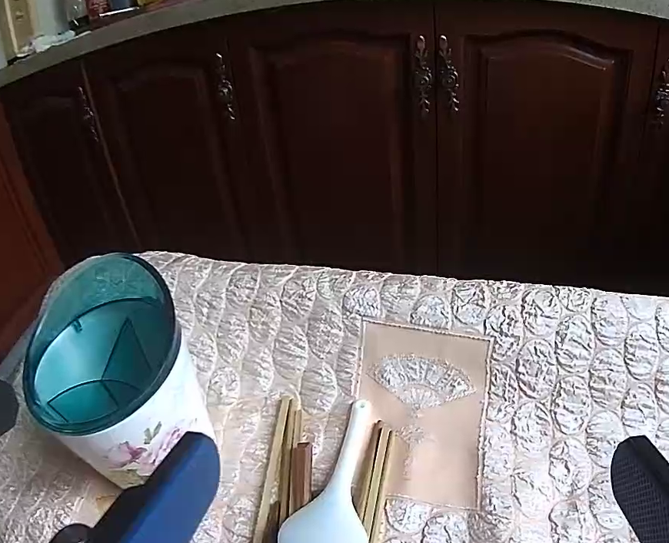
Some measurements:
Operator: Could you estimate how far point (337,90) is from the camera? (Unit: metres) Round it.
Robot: Roughly 0.86 metres.
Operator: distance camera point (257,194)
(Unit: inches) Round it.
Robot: 42 inches from the camera.
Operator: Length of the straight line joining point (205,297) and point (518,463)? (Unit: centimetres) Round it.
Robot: About 30 centimetres apart.
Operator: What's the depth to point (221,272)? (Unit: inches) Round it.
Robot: It's 17 inches away.
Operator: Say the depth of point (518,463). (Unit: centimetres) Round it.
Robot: It's 29 centimetres away.
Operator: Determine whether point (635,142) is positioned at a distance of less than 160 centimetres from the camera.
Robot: yes
